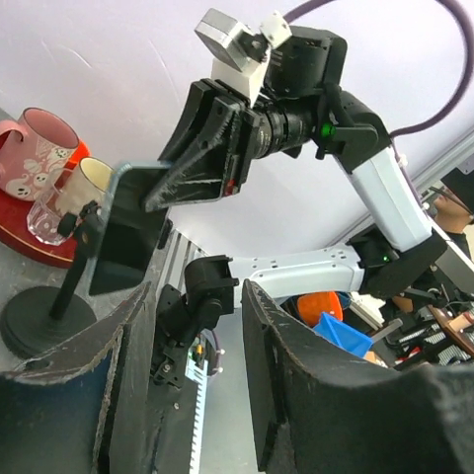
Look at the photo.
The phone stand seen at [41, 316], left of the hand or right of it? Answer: left
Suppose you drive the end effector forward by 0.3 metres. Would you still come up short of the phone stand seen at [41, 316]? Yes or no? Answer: no
